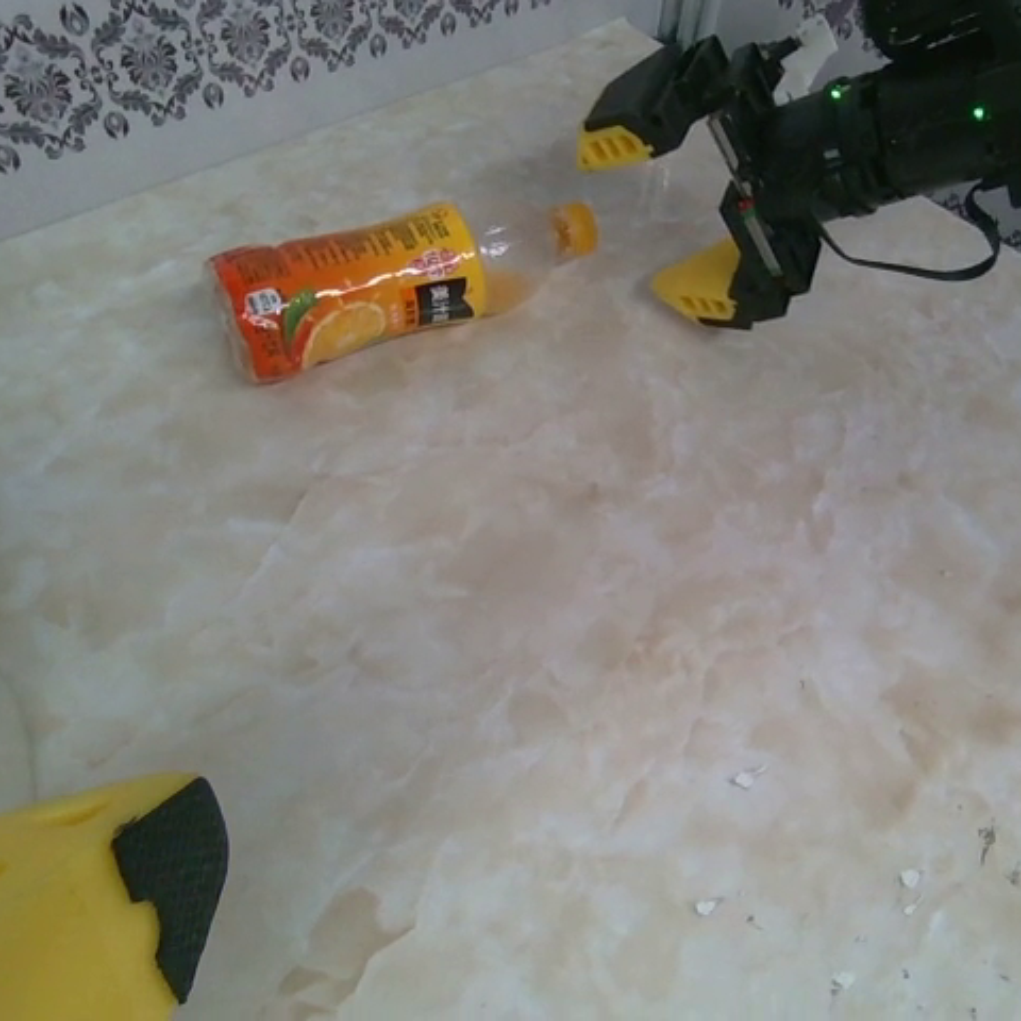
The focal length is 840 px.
Q1. I need the width of the bottle @ (307,303). Tell me briefly.
A1. Side to side, the width of the bottle @ (307,303) is about 5.6 centimeters.

Q2. What is the distance between the camera and the bottle @ (307,303)? Tell me briefly.
A2. The camera sees the bottle @ (307,303) at a depth of 39.0 centimeters.

